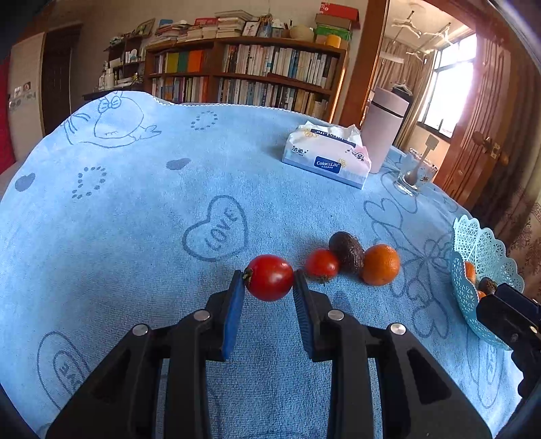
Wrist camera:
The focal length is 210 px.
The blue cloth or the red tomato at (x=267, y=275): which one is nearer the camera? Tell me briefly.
The red tomato is nearer.
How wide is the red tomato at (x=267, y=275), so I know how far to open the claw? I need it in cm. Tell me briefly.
It measures about 2.8 cm.
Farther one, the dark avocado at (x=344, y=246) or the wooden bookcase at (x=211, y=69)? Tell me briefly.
The wooden bookcase is deeper.
